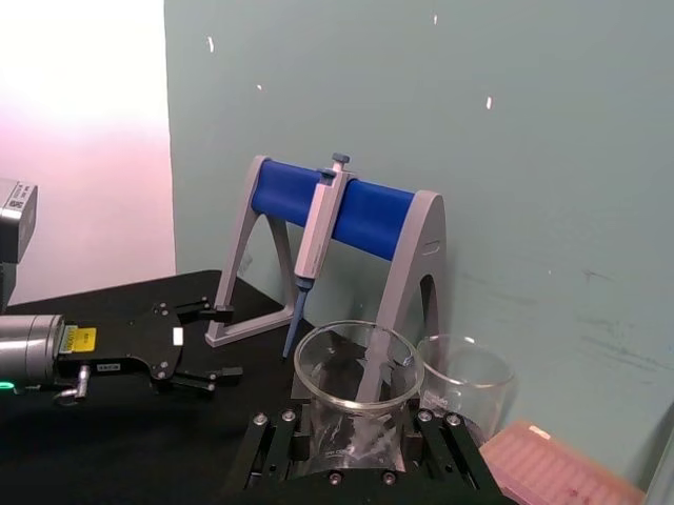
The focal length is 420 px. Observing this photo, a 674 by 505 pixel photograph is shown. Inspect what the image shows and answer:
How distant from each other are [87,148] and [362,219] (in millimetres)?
792

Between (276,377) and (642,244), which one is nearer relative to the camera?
(642,244)

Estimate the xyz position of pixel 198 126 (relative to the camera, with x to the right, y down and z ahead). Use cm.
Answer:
(-29.8, -27.7, 90.8)

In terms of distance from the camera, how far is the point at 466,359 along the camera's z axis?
44.9 centimetres

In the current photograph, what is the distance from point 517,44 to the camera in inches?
15.26

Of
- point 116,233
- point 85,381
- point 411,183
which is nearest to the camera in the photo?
point 85,381

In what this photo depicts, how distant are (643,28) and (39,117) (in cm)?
101.5

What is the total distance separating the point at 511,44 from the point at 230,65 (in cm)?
54.9

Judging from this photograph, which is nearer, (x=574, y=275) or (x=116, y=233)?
(x=574, y=275)

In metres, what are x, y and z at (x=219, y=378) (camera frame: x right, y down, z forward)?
(-0.102, 0.112, 0.367)

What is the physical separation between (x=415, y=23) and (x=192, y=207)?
27.74 inches

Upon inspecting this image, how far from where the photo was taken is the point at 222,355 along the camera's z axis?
586 mm

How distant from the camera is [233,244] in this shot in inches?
23.08

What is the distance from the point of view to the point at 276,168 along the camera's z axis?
54.6 centimetres

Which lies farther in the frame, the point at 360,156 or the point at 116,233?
the point at 116,233

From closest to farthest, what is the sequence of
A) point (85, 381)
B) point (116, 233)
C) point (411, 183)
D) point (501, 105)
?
point (85, 381), point (501, 105), point (411, 183), point (116, 233)

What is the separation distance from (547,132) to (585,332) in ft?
0.62

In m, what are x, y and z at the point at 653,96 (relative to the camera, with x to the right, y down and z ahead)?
(0.248, -0.122, 0.319)

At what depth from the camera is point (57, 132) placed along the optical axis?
0.88 meters

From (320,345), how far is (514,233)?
1.057ft

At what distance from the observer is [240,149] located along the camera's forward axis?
2.594 feet

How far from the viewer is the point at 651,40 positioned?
0.32 metres

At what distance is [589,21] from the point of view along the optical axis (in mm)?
343
